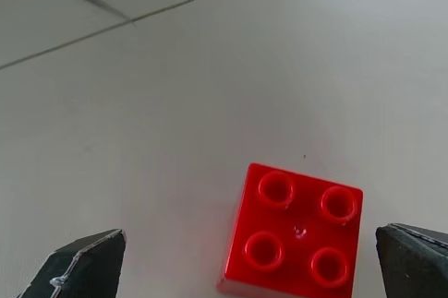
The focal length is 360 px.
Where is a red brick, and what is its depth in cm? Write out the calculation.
Pixel: (293, 237)
Edge pixels: (235, 226), (356, 256)
Apparent size = √((356 − 235)² + (256 − 226)²) = 125 px
Physical size ≈ 3.2 cm
Depth = focal length × physical size ÷ apparent size = 360 × 3.2 ÷ 125 = 9.2 cm
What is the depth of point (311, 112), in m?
0.138
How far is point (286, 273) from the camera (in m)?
0.091
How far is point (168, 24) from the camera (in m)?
0.150
